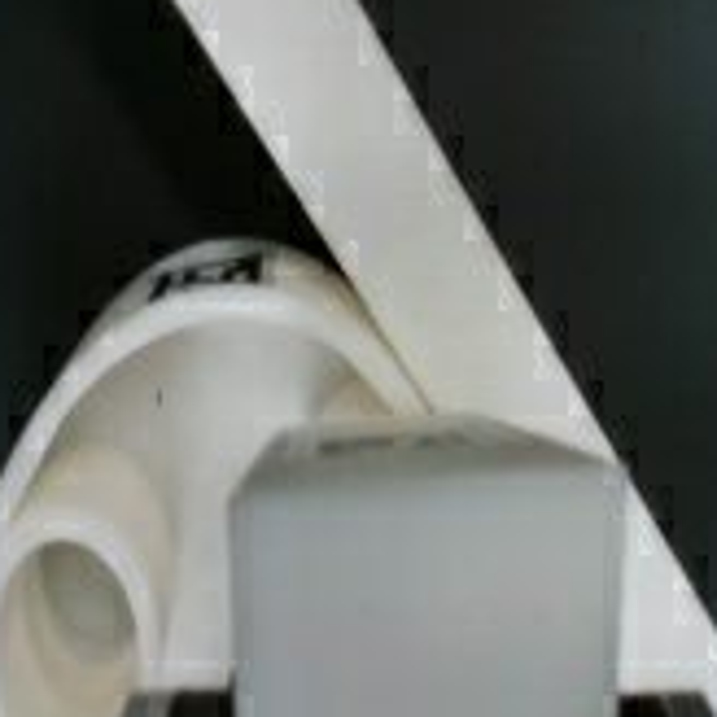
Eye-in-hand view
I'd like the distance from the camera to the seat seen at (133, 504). It's roughly 13.9 centimeters from the lens.
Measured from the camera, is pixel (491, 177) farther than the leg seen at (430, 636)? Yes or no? yes
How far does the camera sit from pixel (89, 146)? Close to 14.2 centimeters.
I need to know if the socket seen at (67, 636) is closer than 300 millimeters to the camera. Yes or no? yes
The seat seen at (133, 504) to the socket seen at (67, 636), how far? roughly 3.0 centimeters
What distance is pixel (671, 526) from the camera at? Approximately 18.0 centimeters.
